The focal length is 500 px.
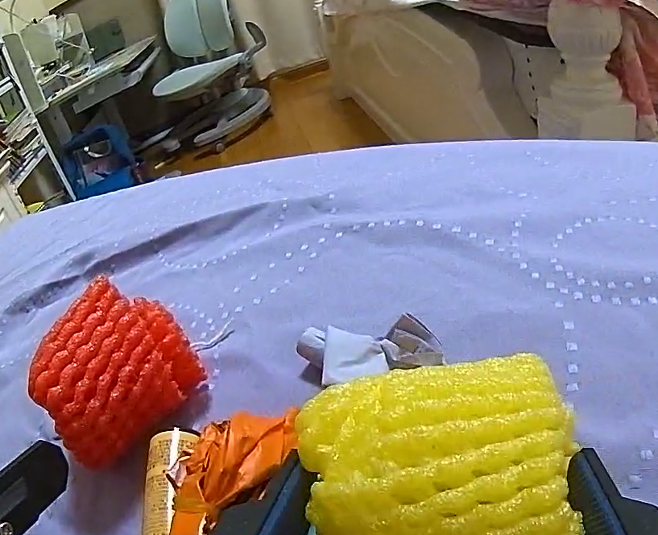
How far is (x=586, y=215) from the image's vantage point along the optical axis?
209 millimetres

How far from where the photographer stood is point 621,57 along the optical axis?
1.651 ft

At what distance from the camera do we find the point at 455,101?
96.7 centimetres

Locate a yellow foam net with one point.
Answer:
(442, 470)

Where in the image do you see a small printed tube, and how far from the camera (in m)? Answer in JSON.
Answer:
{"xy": [160, 499], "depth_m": 0.142}

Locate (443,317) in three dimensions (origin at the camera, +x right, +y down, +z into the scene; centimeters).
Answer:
(4.4, 1.9, 18.9)

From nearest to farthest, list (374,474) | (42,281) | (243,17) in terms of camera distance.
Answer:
1. (374,474)
2. (42,281)
3. (243,17)

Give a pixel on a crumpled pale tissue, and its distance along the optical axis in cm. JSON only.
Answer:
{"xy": [362, 352], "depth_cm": 16.4}

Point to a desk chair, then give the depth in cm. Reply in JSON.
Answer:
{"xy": [207, 57], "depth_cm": 234.0}

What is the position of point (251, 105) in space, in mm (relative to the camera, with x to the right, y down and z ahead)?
(-401, -788, 2328)

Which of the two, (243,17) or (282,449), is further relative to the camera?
(243,17)

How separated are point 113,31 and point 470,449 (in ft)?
9.69

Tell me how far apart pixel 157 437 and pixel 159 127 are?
2.76 meters

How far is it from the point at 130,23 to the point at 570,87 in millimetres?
2642

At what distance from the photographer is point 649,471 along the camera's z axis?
112mm

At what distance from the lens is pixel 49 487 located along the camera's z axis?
0.418ft

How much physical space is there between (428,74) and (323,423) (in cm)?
110.2

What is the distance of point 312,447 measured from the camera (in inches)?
4.08

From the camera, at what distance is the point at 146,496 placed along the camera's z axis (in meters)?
0.15

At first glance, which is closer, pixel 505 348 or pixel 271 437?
pixel 271 437

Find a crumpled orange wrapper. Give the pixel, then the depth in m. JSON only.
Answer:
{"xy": [236, 461], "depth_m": 0.120}

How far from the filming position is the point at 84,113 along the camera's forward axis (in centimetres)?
212.6
